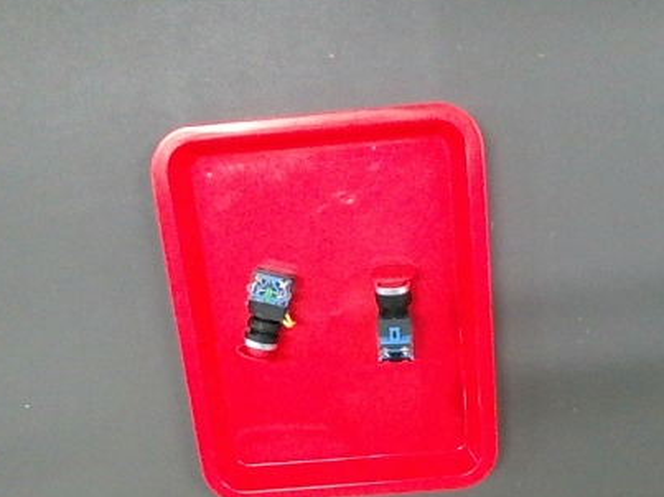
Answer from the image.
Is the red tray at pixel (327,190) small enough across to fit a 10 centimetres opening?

No

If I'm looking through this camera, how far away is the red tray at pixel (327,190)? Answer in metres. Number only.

0.539

